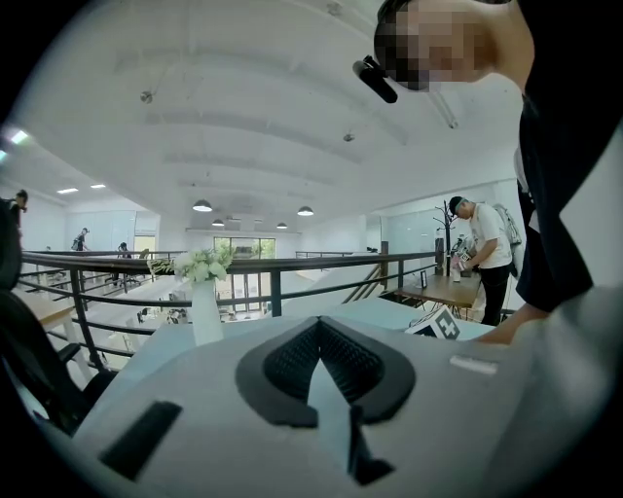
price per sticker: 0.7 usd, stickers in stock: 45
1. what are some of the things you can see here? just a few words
railing, flowers in a white vase, people, table, ceiling lamps
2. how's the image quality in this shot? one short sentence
it's a bit soft and strongly distorted by a fisheye lens, with dark corners.
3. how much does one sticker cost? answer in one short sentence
one sticker costs 0.7 usd.
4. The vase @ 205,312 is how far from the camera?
1.1 feet.
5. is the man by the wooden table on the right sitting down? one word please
no
